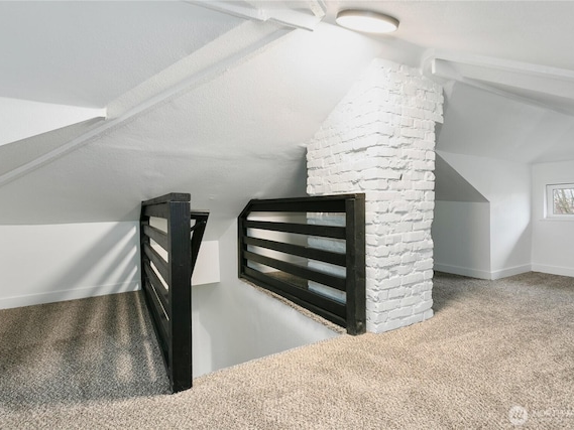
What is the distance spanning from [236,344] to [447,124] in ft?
9.86

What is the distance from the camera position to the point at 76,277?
10.8 ft

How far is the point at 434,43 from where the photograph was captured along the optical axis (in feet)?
6.82

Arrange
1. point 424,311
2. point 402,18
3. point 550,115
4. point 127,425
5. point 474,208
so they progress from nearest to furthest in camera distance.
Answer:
point 127,425, point 402,18, point 424,311, point 550,115, point 474,208

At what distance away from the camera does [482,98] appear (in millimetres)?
2819

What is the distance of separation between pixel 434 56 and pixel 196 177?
196 cm

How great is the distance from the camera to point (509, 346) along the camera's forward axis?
206cm

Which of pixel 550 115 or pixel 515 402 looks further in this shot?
pixel 550 115

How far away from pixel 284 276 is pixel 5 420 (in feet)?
8.95

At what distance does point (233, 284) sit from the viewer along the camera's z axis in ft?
13.0

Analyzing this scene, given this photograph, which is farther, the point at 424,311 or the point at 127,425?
the point at 424,311

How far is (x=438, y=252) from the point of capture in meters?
4.46

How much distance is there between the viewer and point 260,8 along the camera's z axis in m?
1.58

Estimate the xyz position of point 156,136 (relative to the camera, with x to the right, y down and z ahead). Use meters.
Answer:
(-0.87, -0.53, 2.32)

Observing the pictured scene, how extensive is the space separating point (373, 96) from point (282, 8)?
0.87 meters

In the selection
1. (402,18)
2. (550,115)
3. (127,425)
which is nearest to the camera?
(127,425)

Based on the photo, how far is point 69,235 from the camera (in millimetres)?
3238

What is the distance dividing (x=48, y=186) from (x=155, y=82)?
1.39 metres

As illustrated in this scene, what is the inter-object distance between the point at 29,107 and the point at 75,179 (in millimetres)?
874

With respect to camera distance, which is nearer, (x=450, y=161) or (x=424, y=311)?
(x=424, y=311)

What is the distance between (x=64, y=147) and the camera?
7.10 ft

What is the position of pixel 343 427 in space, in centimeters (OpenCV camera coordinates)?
(22, 81, 134)

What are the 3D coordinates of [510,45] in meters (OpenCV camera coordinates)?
(1.18, -0.89, 1.88)
